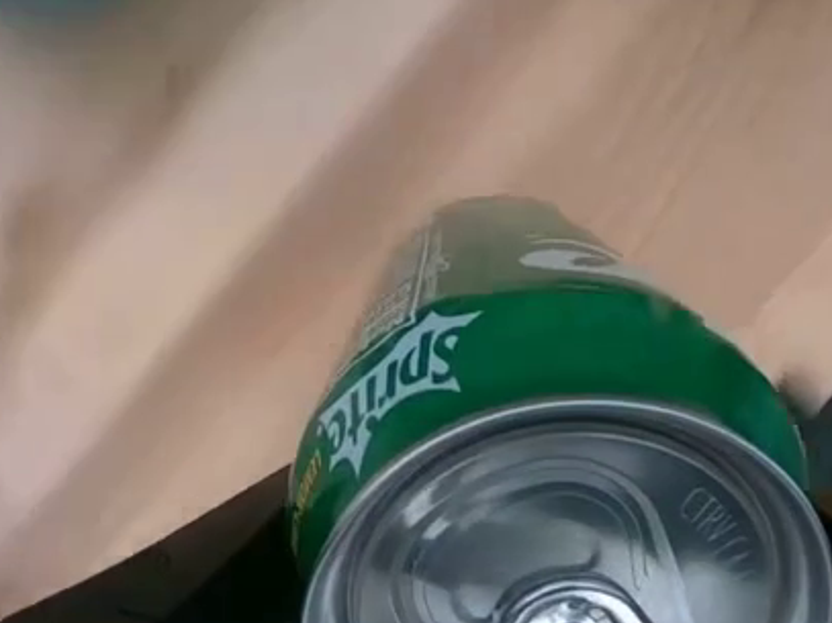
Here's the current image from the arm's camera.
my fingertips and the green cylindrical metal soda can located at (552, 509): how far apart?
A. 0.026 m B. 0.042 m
B
